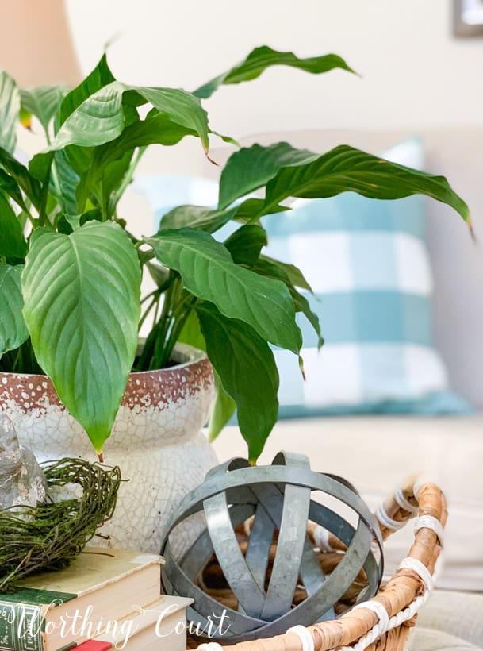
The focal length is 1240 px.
Estimate the true distance between the green leaf seen at (331, 177) and the blue and white buffalo check pillow seen at (349, 298). Estimated: 85 cm.
how long is the blue and white buffalo check pillow seen at (349, 298) actually, not in the image It's about 47 cm long.
In terms of depth, which comes first from the camera: the green leaf seen at (331, 177) or the blue and white buffalo check pillow seen at (349, 298)? The green leaf is nearer.
